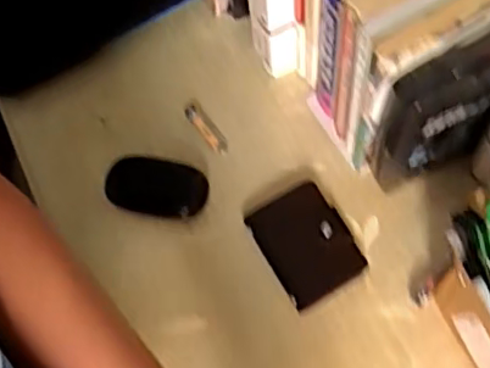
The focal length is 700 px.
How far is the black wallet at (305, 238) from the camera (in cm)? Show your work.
Opposite edges: (274, 195), (335, 292)
True size ≈ 10.5 cm
Apparent size = sqrt((335 - 274)^2 + (292 - 195)^2) = 115 px
Depth = focal length * true size / apparent size = 700 * 10.5 / 115 = 63.9 cm
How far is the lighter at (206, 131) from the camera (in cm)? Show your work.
Opposite edges: (187, 105), (226, 152)
True size ≈ 6.1 cm
Apparent size = sqrt((226 - 187)^2 + (152 - 105)^2) = 61 px
Depth = focal length * true size / apparent size = 700 * 6.1 / 61 = 70.0 cm
